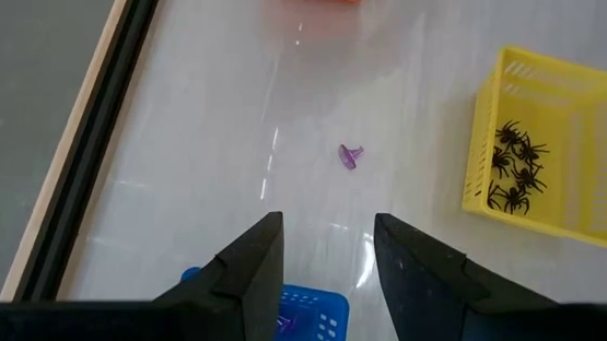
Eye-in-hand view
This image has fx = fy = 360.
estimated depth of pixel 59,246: 27.7 centimetres
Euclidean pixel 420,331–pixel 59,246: 29.8 centimetres
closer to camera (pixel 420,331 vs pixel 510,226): pixel 420,331
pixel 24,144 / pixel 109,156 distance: 111.8 centimetres
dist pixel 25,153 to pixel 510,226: 136.4 centimetres
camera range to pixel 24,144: 113.7 centimetres
